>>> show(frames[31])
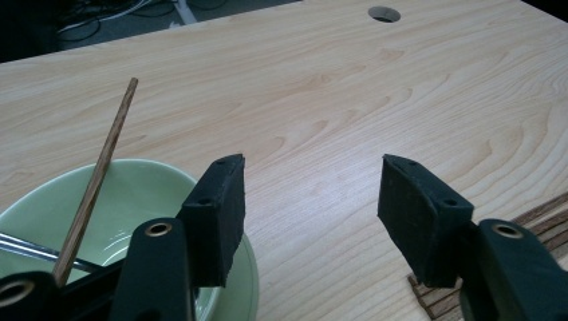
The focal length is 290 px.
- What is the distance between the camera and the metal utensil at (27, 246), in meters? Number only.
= 0.146
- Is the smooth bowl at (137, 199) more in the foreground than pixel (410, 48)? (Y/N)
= Y
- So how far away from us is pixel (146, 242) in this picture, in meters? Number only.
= 0.064
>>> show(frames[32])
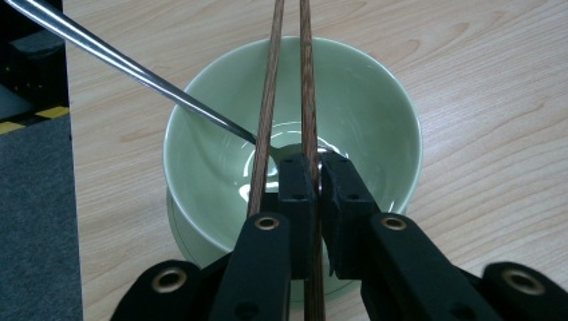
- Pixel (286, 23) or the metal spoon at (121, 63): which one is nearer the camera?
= metal spoon at (121, 63)
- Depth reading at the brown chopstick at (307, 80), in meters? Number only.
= 0.116
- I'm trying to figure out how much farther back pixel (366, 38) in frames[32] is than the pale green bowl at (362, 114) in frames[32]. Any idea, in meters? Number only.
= 0.084
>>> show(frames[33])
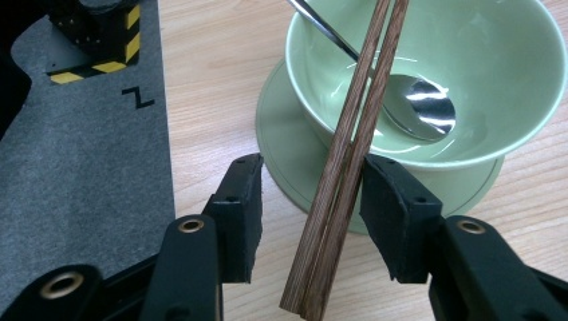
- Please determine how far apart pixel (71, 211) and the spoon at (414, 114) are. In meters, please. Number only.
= 1.023
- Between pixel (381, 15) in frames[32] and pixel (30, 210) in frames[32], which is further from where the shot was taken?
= pixel (30, 210) in frames[32]
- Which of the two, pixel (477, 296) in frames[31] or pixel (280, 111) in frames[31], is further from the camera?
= pixel (280, 111) in frames[31]
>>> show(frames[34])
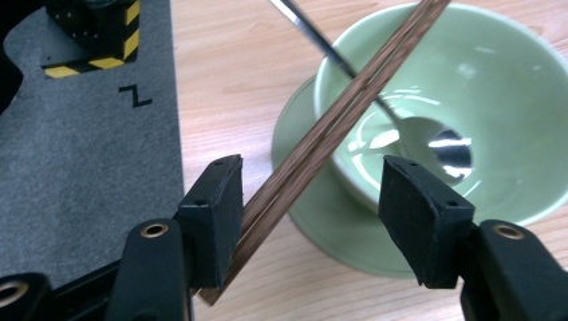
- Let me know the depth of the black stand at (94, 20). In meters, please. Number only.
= 1.079
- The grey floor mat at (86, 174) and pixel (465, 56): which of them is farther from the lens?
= grey floor mat at (86, 174)
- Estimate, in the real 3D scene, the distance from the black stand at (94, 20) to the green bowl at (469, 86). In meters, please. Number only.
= 1.314
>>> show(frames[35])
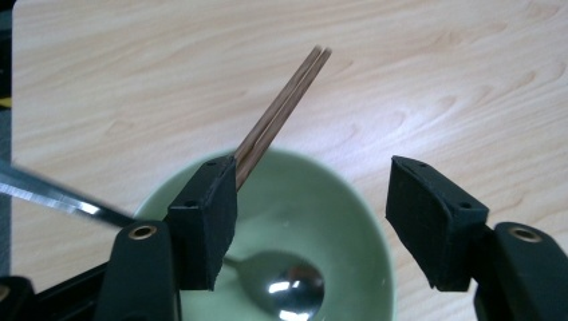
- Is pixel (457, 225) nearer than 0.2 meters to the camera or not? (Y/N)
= Y
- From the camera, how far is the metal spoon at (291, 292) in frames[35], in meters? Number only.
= 0.154
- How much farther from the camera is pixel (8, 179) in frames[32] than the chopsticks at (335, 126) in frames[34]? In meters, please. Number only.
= 0.796
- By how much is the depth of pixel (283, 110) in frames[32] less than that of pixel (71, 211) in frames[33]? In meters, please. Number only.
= 0.676
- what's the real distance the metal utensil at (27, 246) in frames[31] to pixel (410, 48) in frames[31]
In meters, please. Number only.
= 0.425
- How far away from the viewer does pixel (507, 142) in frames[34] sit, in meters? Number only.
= 0.160
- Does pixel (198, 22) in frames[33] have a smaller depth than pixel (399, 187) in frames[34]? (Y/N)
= N
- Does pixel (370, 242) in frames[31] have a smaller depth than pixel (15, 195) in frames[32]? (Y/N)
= Y
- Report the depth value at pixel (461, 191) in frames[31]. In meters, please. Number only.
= 0.252
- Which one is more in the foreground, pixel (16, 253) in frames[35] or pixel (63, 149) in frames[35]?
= pixel (16, 253) in frames[35]
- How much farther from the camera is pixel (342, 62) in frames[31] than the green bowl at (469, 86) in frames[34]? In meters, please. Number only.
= 0.185
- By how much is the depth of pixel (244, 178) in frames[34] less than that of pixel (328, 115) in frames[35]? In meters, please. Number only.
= 0.036
